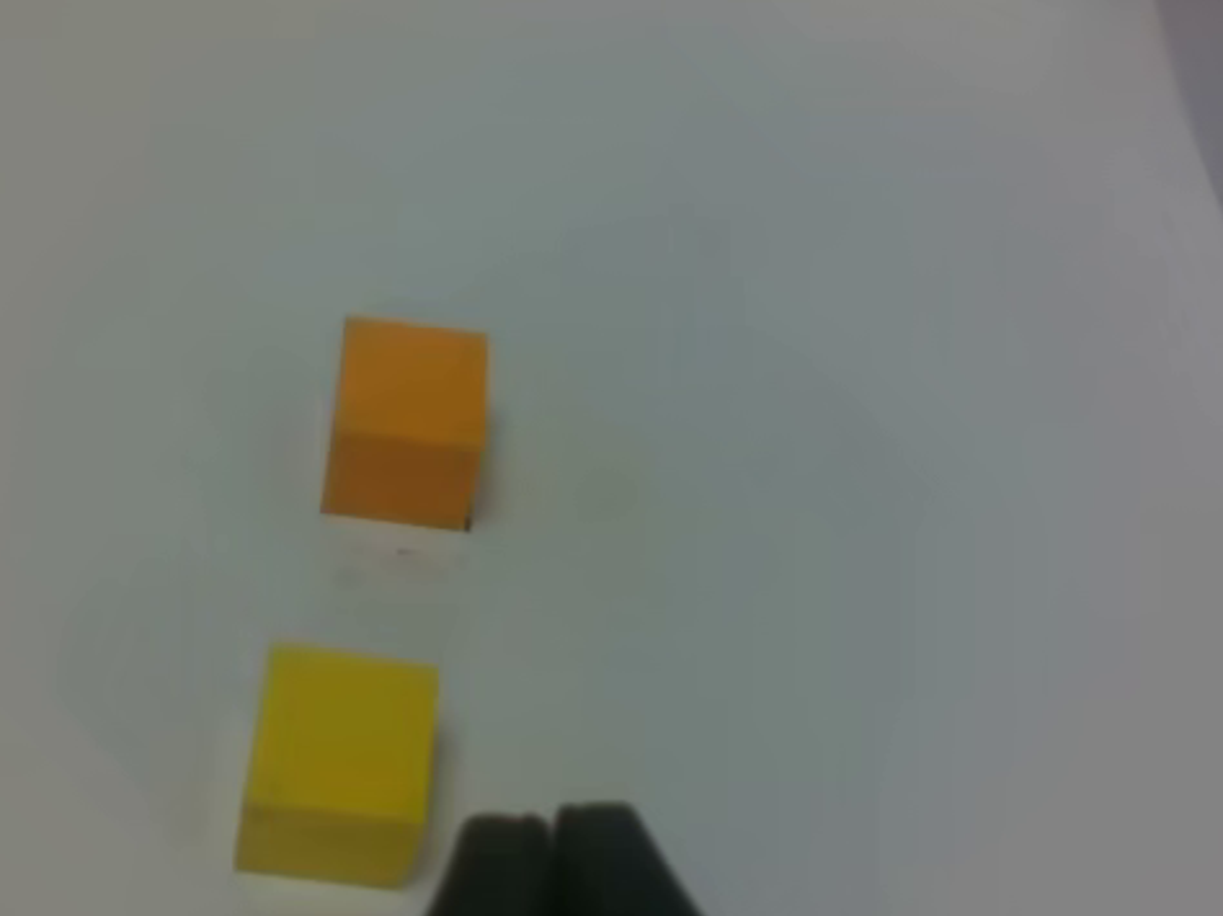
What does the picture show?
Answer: An orange cube and a yellow cube sit on a plain greyish surface, with dark gripper tips at the bottom edge.
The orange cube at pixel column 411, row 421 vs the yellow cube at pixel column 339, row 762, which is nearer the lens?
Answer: Should be the yellow cube.
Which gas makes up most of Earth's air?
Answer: Nitrogen
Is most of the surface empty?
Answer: Yes, mostly empty.
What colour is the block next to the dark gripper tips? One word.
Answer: Yellow
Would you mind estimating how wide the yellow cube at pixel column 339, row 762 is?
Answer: 0.042 m, roughly.
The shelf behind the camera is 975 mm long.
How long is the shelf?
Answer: 975 mm
